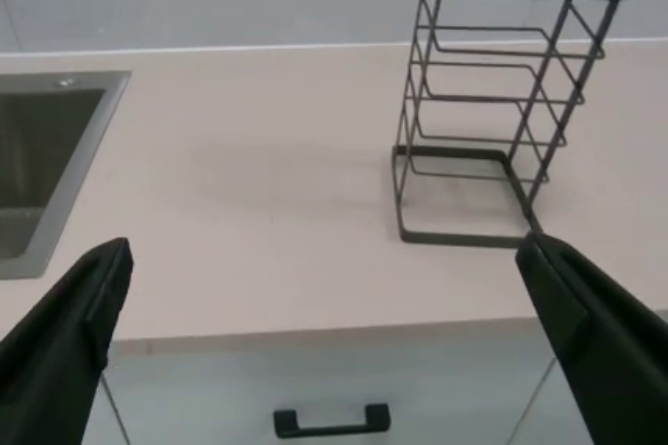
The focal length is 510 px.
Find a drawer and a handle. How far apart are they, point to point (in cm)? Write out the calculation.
Drawer: pixel (197, 400), depth ≈ 40.3 cm
Handle: pixel (378, 411), depth ≈ 42.9 cm
Offset across the image ≈ 14.8 cm
Depth offset = 42.9 - 40.3 = 2.6 cm
Distance = sqrt(offset across the image^2 + depth offset^2) = sqrt(14.8^2 + 2.6^2) = 15.0 cm
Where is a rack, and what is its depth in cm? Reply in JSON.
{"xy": [483, 60], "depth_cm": 74.1}
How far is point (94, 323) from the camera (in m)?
0.104
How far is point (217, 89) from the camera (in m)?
0.647
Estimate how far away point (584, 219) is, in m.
0.440
